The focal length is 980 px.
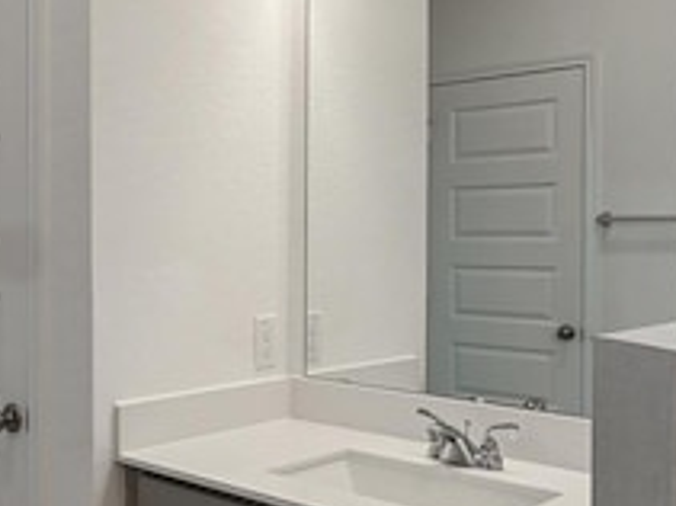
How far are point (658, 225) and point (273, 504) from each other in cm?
85

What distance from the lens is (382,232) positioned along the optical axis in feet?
7.39

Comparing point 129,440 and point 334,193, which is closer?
point 129,440

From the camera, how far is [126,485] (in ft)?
6.22

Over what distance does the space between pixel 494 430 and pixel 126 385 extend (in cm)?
72

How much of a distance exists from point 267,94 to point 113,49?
47 centimetres

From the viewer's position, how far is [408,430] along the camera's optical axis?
2.12 m

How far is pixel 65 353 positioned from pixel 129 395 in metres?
0.15

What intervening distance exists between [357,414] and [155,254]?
58cm

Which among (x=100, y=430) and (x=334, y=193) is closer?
(x=100, y=430)

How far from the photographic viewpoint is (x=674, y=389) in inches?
43.9

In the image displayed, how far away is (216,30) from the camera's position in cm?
215

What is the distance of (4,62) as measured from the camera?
2.04 metres

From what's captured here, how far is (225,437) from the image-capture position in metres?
2.08

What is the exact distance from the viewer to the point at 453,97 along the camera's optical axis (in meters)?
2.16

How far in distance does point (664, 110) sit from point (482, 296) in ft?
1.54

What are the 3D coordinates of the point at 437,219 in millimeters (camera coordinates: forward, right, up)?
(2185, 194, 65)

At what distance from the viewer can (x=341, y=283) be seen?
7.51 feet

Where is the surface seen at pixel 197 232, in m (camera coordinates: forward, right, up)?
(2.09, -0.30, 0.04)

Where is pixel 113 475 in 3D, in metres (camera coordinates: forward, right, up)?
(1.88, -0.44, -0.44)
